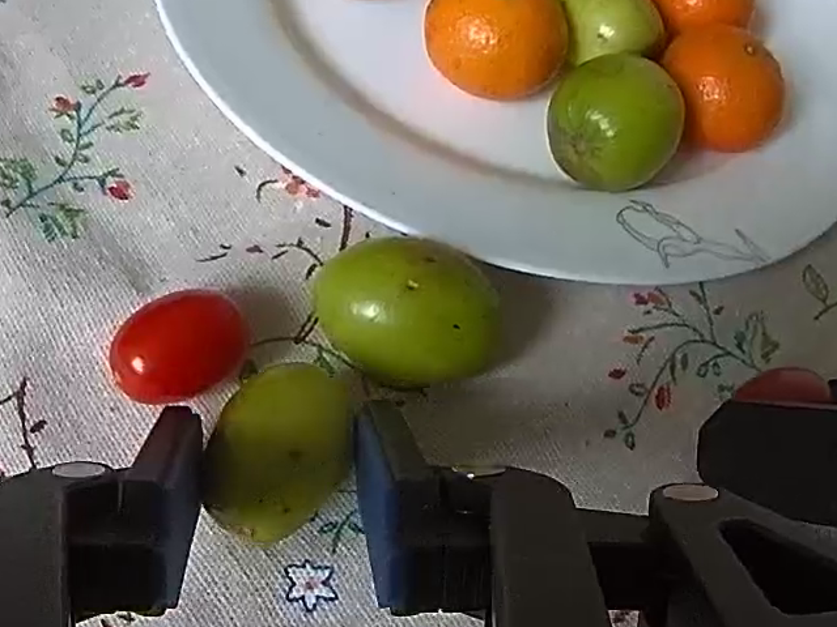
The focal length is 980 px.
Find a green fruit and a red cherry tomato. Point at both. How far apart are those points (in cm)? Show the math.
Green fruit: pixel (412, 314), depth ≈ 17.2 cm
Red cherry tomato: pixel (179, 342), depth ≈ 17.2 cm
Offset in the image plane ≈ 4.2 cm
Depth offset = 17.2 - 17.2 = 0.0 cm
Distance = sqrt(offset in the image plane^2 + depth offset^2) = sqrt(4.2^2 + 0.0^2) = 4.2 cm
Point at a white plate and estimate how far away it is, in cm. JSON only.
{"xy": [332, 84], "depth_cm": 22.5}
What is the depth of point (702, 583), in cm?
7.5
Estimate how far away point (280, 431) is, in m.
0.145
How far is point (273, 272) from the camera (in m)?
0.199
